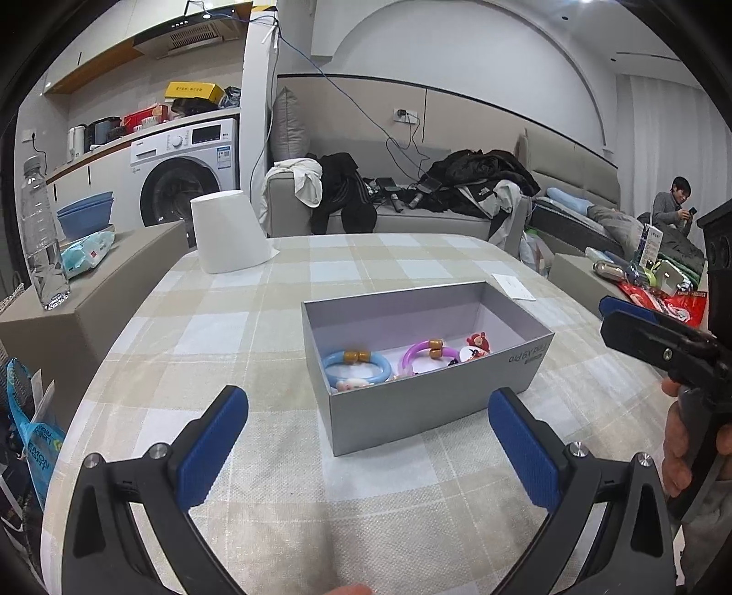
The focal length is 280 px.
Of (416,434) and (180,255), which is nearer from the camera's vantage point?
(416,434)

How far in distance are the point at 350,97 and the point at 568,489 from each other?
199.3cm

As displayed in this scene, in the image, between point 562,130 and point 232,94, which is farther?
point 562,130

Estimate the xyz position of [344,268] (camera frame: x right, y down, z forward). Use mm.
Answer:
(-33, -67, 427)

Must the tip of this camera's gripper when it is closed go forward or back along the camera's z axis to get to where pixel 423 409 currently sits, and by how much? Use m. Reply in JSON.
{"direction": "forward", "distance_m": 0.038}

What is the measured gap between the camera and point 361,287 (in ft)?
1.232

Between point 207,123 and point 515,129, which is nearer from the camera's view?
point 207,123

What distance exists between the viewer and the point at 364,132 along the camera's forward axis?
1.555 metres

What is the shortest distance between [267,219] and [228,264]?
83.5 centimetres

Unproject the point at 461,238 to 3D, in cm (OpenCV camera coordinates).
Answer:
(22.2, -17.3, 61.8)

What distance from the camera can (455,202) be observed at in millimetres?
1355

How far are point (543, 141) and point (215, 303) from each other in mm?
2569

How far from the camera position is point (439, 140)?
1.677 metres

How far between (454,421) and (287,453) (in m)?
0.123

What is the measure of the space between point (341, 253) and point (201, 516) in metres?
0.436

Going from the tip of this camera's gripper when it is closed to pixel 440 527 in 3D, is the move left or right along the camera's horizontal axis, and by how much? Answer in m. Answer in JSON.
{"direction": "right", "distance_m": 0.043}

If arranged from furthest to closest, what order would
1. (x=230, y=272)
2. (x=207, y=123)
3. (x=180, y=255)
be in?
1. (x=207, y=123)
2. (x=180, y=255)
3. (x=230, y=272)

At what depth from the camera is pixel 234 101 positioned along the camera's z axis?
0.984 meters

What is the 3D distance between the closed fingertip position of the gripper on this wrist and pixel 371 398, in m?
0.022

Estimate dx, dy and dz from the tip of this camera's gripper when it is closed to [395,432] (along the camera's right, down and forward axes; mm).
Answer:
(20, 45, 45)

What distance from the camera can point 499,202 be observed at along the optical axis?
1259mm

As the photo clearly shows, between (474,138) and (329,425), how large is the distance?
221.7 cm

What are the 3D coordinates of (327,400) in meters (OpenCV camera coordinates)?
(-0.020, 0.047, 0.143)

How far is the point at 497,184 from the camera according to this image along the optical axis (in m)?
1.268

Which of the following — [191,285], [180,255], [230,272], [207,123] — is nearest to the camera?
[191,285]

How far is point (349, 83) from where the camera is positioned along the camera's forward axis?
1.377m

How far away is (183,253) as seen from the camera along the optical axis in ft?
1.747
